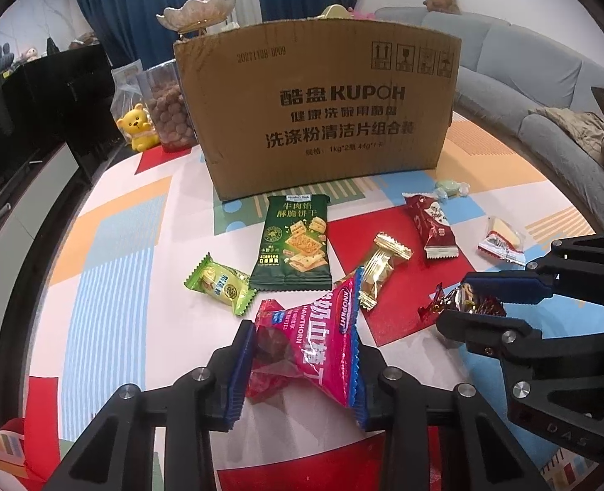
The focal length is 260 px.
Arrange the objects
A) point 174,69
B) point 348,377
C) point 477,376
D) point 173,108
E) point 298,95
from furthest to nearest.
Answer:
point 173,108
point 174,69
point 298,95
point 477,376
point 348,377

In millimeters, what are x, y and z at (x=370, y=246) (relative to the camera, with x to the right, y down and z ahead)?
(50, 0, 182)

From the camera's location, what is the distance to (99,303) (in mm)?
165

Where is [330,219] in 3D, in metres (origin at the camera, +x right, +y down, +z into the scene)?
(0.022, -0.021, 0.203)

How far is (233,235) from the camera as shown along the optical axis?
20.0 cm

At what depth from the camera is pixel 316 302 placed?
0.101 m

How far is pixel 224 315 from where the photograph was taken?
15.3 centimetres

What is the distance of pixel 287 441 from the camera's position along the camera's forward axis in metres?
0.101

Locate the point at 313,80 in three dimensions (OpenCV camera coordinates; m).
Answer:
(0.009, -0.119, 0.157)

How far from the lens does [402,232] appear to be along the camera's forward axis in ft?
0.614

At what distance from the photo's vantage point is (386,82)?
0.164 m

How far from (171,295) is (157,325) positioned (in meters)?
0.025

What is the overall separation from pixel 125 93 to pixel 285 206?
44.2 centimetres

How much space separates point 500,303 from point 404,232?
0.308 ft

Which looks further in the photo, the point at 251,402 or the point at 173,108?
the point at 173,108

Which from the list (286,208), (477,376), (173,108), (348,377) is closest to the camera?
(348,377)

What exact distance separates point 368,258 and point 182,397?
133mm

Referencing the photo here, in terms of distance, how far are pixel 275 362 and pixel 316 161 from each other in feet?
0.561

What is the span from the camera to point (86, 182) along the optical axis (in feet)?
3.883

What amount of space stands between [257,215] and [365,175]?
0.111 meters

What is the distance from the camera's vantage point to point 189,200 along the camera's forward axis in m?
0.242

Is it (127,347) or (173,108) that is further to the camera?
(173,108)

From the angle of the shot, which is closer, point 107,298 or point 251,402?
point 251,402
